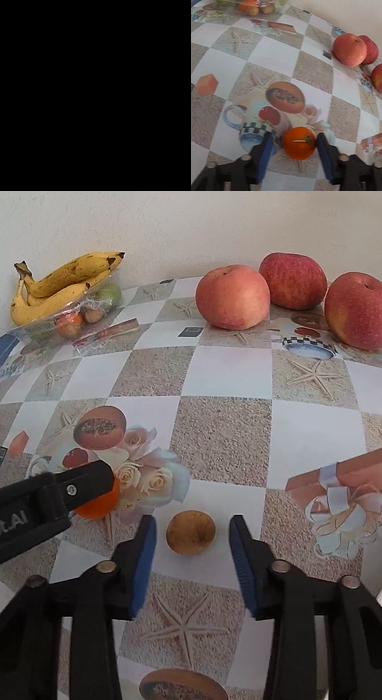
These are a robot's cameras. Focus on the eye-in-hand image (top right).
Before I do anything, I need to know how wide the tangerine seen at (299, 143) is.
Roughly 1.3 in
Depth comparison between the apples seen at (349, 49) and the tangerine seen at (299, 143): which is farther?
The apples
What is the distance between the camera and the tablecloth seen at (271, 48)?
Roughly 6.7 in
